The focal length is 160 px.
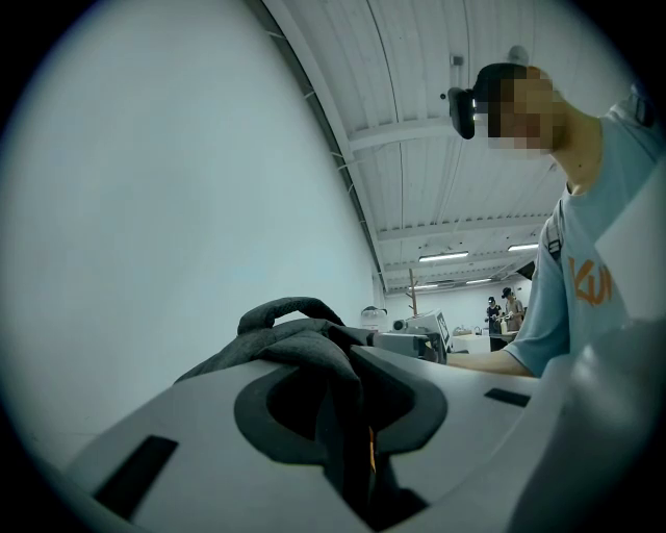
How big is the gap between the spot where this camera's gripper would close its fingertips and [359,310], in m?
1.669

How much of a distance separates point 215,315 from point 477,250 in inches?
212.37

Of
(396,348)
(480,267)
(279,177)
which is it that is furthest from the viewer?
(480,267)

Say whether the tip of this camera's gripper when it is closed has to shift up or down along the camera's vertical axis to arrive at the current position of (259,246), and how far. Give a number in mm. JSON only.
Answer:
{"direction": "up", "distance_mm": 120}

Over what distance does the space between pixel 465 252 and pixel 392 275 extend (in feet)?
7.362

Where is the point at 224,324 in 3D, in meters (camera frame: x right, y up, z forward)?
(-0.264, -0.136, 0.314)

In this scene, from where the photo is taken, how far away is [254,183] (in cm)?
46.3

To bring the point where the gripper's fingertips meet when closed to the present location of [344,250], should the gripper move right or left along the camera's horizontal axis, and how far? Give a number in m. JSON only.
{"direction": "right", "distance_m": 0.080}

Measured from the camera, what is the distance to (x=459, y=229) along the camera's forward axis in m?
2.587

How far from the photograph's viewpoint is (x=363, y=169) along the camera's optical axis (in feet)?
5.882

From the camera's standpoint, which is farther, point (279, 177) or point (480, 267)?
point (480, 267)

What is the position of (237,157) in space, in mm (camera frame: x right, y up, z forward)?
(-311, 349, 392)

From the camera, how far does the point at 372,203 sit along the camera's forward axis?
239.1cm

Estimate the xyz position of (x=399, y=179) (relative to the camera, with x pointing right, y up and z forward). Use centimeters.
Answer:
(87.0, 120.4, 190.6)

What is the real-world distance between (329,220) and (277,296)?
80.5cm

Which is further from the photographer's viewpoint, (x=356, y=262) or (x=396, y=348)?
(x=356, y=262)

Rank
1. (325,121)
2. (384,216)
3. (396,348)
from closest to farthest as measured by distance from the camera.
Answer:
1. (396,348)
2. (325,121)
3. (384,216)

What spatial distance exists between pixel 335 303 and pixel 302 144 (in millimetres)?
1076

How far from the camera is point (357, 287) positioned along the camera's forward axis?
1778 millimetres

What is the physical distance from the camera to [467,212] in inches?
91.33

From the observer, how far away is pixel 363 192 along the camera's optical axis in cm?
189.5

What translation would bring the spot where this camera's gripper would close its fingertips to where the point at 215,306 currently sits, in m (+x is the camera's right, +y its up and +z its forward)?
(-0.282, -0.037, 0.194)

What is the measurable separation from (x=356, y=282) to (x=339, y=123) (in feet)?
5.247

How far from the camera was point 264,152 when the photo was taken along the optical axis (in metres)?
0.516

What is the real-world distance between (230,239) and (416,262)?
4819 millimetres

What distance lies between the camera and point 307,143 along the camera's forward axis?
0.929 m

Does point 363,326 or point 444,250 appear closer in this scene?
point 363,326
